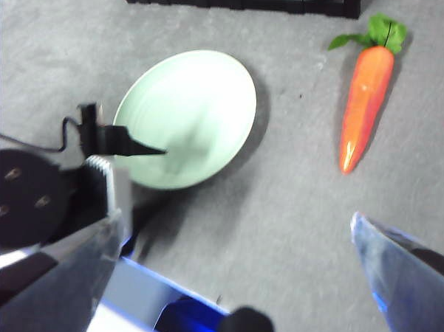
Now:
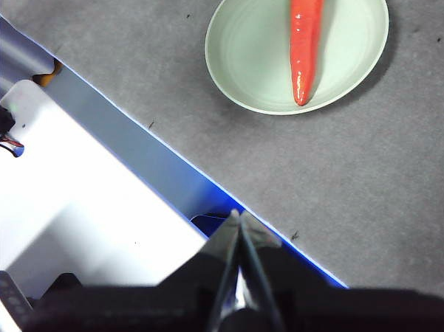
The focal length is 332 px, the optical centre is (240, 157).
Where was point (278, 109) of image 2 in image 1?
[183, 183]
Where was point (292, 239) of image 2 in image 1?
[218, 302]
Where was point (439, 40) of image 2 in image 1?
[300, 96]
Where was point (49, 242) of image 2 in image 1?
out of view
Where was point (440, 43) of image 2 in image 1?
[302, 98]
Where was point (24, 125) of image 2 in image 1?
out of view
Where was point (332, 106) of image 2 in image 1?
[229, 169]
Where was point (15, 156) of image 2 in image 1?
out of view
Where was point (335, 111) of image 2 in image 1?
[233, 173]
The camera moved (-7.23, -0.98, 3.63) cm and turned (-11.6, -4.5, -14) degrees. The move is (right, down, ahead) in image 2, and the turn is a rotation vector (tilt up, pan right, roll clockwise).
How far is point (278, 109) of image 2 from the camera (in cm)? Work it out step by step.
Match in image 1: (183, 183)
Lens distortion: small
Corrected for the turn = (183, 183) rotated by (11.6, 4.5, 14) degrees = (213, 105)
Parallax in x = 213 - 278 = -65 px
Pixels from centre = 213 - 240 = -27 px
Depth = (focal length · move right - pixels from centre · move ahead) / parallax = (332 · (-7.23) - (-27) · 3.63) / (-65) = (-2400.36 - (-98.01)) / (-65) = -2302.35 / (-65) = 35.4 cm
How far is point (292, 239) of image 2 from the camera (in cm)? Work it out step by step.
Match in image 1: (218, 302)
Lens distortion: small
Corrected for the turn = (218, 302) rotated by (11.6, 4.5, 14) degrees = (220, 222)
Parallax in x = 220 - 292 = -72 px
Pixels from centre = 220 - 240 = -20 px
Depth = (focal length · move right - pixels from centre · move ahead) / parallax = (332 · (-7.23) - (-20) · 3.63) / (-72) = (-2400.36 - (-72.6)) / (-72) = -2327.76 / (-72) = 32.3 cm
